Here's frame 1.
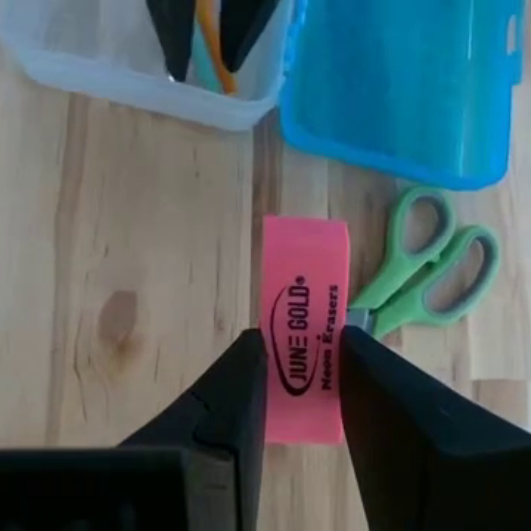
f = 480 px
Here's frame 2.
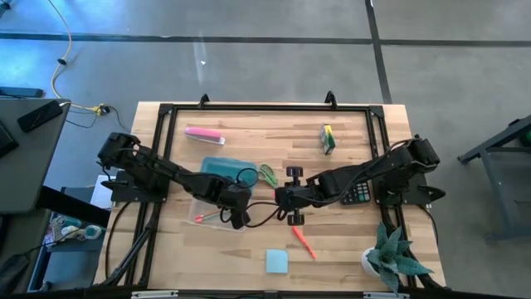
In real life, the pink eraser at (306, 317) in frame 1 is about 4.7 cm long.
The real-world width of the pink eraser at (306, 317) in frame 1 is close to 1.7 cm.
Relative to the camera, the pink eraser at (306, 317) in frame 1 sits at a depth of 10.0 cm.
